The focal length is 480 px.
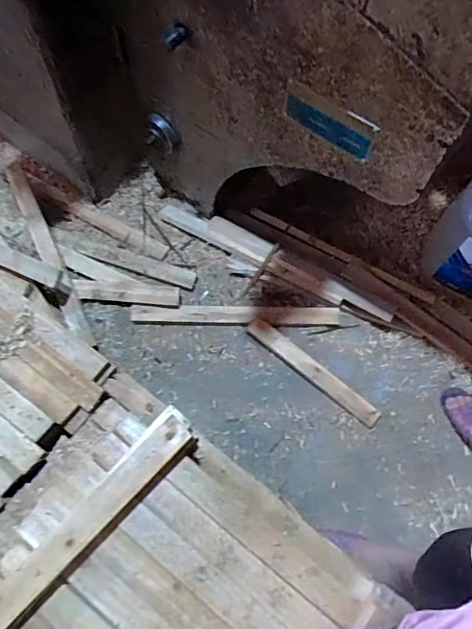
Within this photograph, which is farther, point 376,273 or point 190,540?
point 376,273

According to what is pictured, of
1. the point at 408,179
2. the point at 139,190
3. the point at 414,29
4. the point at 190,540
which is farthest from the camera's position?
the point at 139,190

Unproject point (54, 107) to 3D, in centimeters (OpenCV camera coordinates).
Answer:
(-40.4, -46.1, 106.8)

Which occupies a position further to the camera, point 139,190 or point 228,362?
point 139,190

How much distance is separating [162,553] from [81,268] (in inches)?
28.54

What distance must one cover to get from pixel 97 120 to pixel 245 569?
94.4 centimetres

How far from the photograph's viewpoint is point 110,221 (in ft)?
3.894

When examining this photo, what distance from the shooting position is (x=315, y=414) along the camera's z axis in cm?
103.3

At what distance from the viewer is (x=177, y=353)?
108.7 centimetres

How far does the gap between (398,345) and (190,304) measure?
19.30 inches

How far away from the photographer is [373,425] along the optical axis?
1035mm

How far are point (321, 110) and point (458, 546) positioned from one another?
666 millimetres

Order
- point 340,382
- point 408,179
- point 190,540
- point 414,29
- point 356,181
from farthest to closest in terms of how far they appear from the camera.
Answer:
point 340,382 → point 356,181 → point 408,179 → point 190,540 → point 414,29

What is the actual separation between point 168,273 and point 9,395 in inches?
19.51

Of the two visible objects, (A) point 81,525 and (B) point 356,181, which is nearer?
(A) point 81,525

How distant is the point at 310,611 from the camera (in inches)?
23.72

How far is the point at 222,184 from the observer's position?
1.060m

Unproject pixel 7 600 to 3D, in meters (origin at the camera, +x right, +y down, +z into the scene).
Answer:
(-0.262, 0.327, 0.548)

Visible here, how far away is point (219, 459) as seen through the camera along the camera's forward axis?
730 millimetres

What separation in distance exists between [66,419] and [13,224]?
0.647 meters

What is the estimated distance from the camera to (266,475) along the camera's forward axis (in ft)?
3.220

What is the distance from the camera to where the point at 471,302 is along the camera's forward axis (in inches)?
42.90

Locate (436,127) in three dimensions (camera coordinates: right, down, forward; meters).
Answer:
(0.259, -0.242, 0.619)
